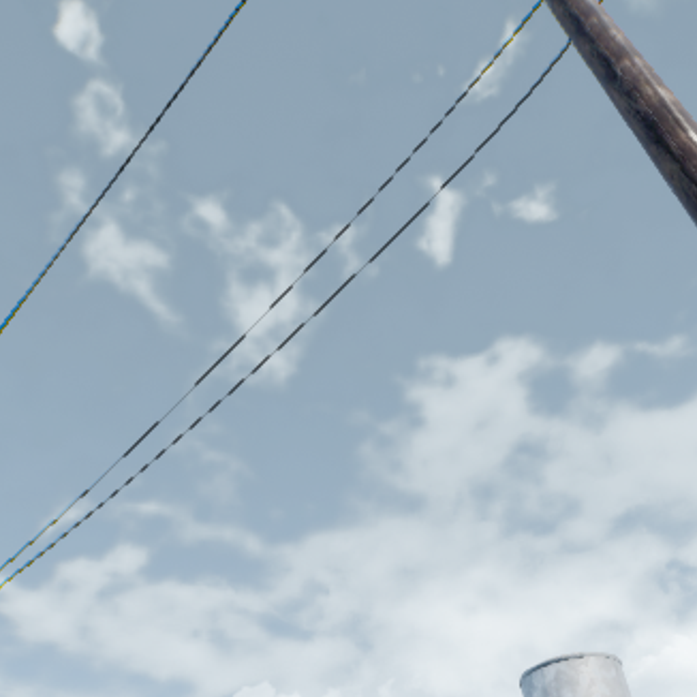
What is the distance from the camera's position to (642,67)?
304 cm

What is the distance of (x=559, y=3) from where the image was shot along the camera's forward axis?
382 centimetres

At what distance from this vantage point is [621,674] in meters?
24.6

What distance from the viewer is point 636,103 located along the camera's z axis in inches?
115

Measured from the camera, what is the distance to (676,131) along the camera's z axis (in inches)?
104
